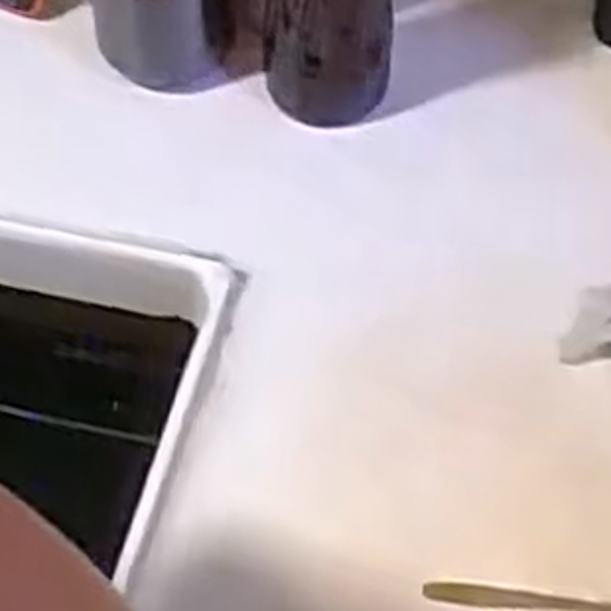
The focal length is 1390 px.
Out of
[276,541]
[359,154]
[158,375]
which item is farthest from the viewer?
[158,375]

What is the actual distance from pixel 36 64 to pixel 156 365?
19.2 cm

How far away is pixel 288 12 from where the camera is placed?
0.709 meters

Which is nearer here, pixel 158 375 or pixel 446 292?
pixel 446 292

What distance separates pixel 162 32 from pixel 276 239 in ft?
0.423

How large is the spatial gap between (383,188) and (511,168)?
67 millimetres

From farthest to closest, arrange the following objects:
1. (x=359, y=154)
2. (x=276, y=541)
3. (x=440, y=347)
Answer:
(x=359, y=154), (x=440, y=347), (x=276, y=541)

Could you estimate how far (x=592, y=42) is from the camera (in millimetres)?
794

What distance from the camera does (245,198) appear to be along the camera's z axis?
0.718 metres

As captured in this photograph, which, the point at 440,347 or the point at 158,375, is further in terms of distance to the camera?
the point at 158,375

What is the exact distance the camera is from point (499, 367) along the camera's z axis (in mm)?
655

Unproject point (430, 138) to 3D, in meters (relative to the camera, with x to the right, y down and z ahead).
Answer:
(0.065, -0.088, 0.740)

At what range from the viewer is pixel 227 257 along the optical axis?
0.689 metres

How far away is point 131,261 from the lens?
2.246 ft

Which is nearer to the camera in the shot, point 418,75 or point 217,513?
point 217,513

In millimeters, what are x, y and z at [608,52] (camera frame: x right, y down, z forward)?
(167, -141, 786)

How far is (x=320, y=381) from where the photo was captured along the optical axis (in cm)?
65.2

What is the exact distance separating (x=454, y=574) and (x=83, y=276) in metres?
0.241

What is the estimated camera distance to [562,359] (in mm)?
652

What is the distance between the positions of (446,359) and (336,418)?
0.061m

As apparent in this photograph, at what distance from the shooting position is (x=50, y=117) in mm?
752

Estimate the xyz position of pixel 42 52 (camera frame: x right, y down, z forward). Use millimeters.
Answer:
(-150, -145, 781)

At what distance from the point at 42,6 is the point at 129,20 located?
81mm
